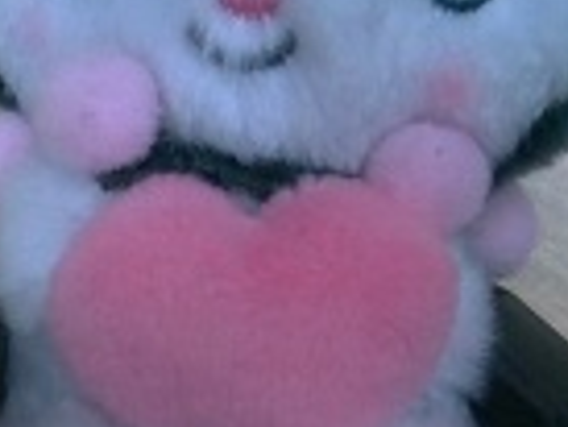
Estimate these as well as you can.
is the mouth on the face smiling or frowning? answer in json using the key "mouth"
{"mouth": "smiling"}
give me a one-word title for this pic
cuddly
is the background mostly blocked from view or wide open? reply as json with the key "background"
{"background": "mostly blocked"}
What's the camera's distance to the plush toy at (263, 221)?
77 mm.
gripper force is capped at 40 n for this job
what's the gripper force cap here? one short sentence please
the gripper force is capped at 40 n.
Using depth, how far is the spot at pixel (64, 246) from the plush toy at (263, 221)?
18 mm.
